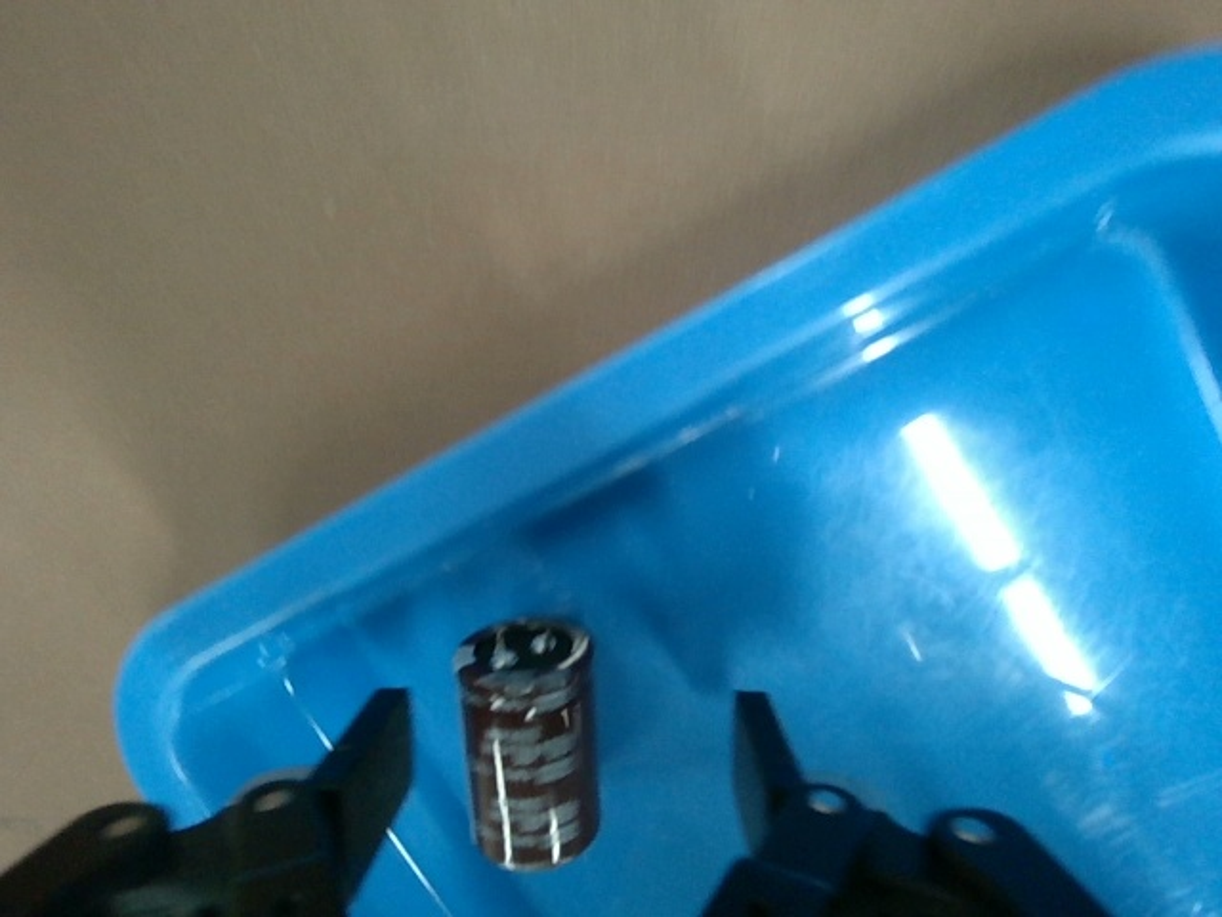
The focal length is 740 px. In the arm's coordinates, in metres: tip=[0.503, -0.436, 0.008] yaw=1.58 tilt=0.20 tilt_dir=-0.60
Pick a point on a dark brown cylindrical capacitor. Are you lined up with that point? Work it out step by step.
Dark brown cylindrical capacitor: pixel (529, 747)
Going straight down, the gripper lands at: (570, 746)
Error right in the picture ≈ -0.003 m
Error up in the picture ≈ 0.018 m
Picture right, in the arm's axes = (cos(yaw), sin(yaw)) = (cos(1.58), sin(1.58)) = (-0.009, 1.000)
Picture up, in the arm's axes = (-sin(yaw), cos(yaw)) = (-1.000, -0.009)
Move = error right × picture right + error up × picture up = -0.003 × (-0.009, 1.000) + 0.018 × (-1.000, -0.009) = (-0.018, -0.003) m
Target = tip + move = (0.503, -0.436) + (-0.018, -0.003) = (0.485, -0.439) m
Length of the move = √((-0.018)² + (-0.003)²) = 0.018 m
Lined up (within 0.02 m)? 0.018 < 0.02, so yes
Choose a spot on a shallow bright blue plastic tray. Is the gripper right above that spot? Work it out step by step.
Shallow bright blue plastic tray: pixel (802, 383)
Going straight down, the gripper lands at: (570, 746)
Error right in the picture ≈ 0.048 m
Error up in the picture ≈ 0.080 m
Picture right, in the arm's axes = (cos(yaw), sin(yaw)) = (cos(1.58), sin(1.58)) = (-0.009, 1.000)
Picture up, in the arm's axes = (-sin(yaw), cos(yaw)) = (-1.000, -0.009)
Move = error right × picture right + error up × picture up = 0.048 × (-0.009, 1.000) + 0.080 × (-1.000, -0.009) = (-0.080, 0.047) m
Target = tip + move = (0.503, -0.436) + (-0.080, 0.047) = (0.423, -0.389) m
Length of the move = √((-0.080)² + 0.047²) = 0.093 m
Lined up (within 0.02 m)? 0.093 ≥ 0.02, so no
